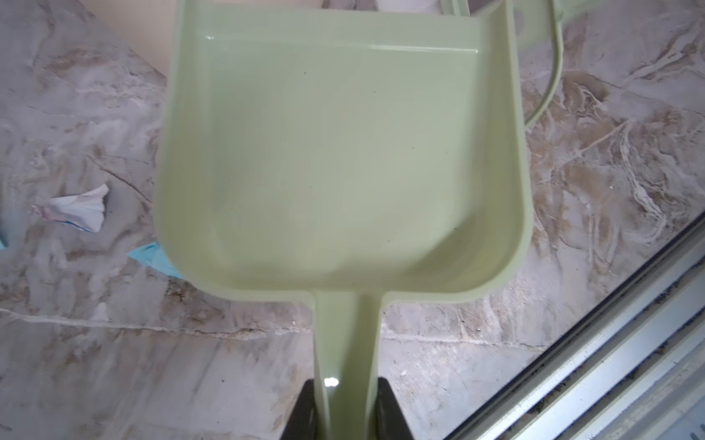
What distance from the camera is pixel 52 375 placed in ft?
0.832

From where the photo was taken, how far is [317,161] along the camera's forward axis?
0.376 ft

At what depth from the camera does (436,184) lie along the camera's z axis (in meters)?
0.116

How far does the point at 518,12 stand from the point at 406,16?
0.063 meters

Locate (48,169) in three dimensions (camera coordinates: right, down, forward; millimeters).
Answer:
(-319, -49, 287)

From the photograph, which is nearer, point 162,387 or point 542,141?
point 162,387

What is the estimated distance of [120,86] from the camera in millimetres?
301

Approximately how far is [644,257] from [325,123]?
320 mm

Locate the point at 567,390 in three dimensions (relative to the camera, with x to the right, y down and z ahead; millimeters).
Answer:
(190, 141, 247)

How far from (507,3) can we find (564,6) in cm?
4.2

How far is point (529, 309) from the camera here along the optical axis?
25.8 cm

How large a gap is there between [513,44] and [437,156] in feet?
0.163

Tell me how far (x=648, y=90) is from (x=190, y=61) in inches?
15.50

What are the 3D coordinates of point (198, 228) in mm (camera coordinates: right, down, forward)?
(-56, 3, 100)

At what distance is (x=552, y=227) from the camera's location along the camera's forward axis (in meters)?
0.270

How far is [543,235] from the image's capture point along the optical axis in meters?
0.269

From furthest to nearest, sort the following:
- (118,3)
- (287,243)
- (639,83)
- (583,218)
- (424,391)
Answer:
(639,83), (583,218), (424,391), (118,3), (287,243)

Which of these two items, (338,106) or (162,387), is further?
(162,387)

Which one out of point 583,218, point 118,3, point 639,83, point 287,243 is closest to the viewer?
point 287,243

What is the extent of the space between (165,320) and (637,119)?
1.597 feet

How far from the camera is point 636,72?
0.292 meters

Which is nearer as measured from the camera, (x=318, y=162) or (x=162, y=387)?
(x=318, y=162)

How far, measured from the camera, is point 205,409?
0.811 feet
